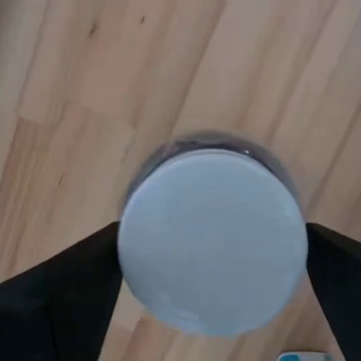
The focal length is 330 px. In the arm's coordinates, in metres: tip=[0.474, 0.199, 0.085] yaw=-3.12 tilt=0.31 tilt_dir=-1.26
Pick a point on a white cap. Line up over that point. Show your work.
White cap: pixel (212, 240)
Where the gripper would land: (220, 240)
Error right in the image ≈ -0.002 m
Error up in the image ≈ 0.005 m
Image right, in the arm's axes = (cos(yaw), sin(yaw)) = (cos(-3.12), sin(-3.12)) = (-1.000, -0.022)
Image up, in the arm's axes = (-sin(yaw), cos(yaw)) = (0.022, -1.000)
Move = error right × image right + error up × image up = -0.002 × (-1.000, -0.022) + 0.005 × (0.022, -1.000) = (0.002, -0.005) m
Goal = tip + move = (0.474, 0.199) + (0.002, -0.005) = (0.476, 0.194) m
Length of the move = √(0.002² + (-0.005)²) = 0.005 m
Already lined up (within 0.02 m)? 0.005 < 0.02, so yes
